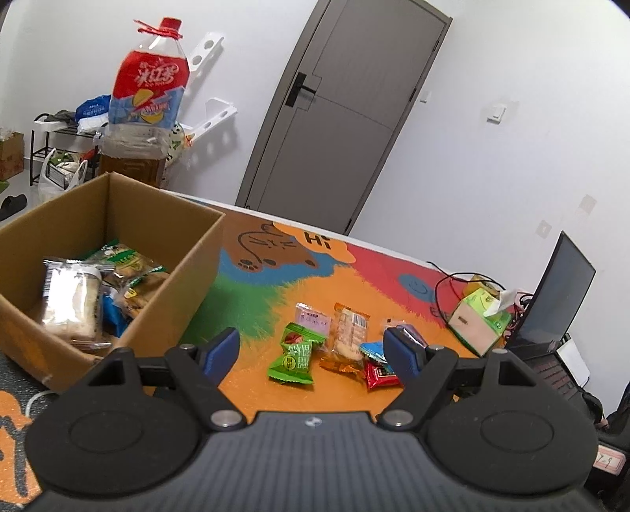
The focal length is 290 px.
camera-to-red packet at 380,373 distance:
0.294 meters
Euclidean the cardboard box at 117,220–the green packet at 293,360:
0.246 meters
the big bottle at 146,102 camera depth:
0.296 meters
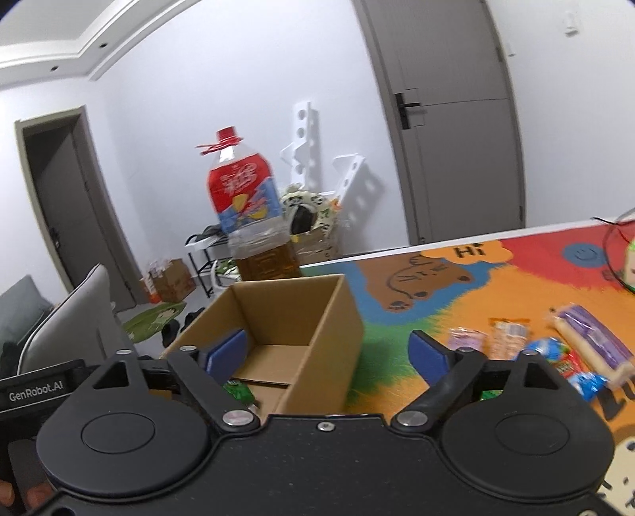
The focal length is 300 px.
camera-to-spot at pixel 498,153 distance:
1.570 meters
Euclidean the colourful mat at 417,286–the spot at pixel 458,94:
1.633 meters
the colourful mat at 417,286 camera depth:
0.425 meters
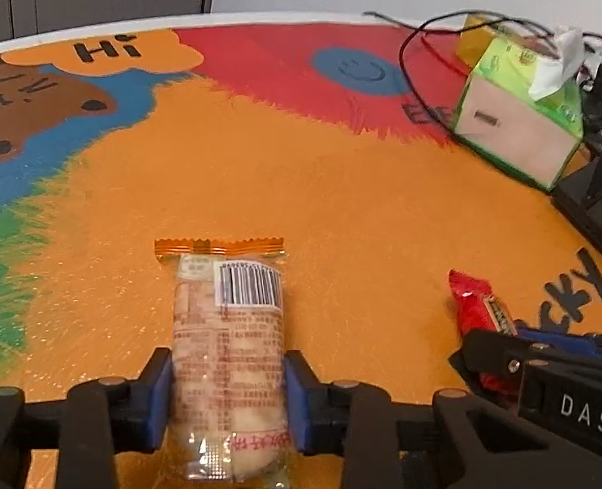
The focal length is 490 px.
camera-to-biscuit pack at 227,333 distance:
0.150 meters
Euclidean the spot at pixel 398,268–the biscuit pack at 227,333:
0.126 meters
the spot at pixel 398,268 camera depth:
0.251 meters
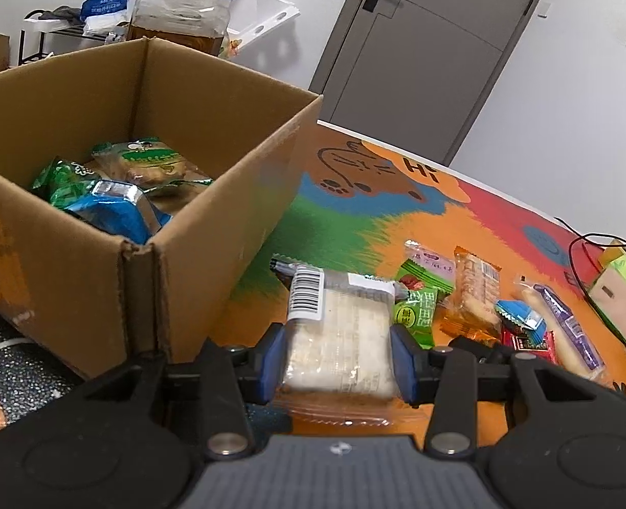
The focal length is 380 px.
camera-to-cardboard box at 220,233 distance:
0.130 meters
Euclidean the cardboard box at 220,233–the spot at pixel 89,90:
0.174 meters
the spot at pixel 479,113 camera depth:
1.768 meters
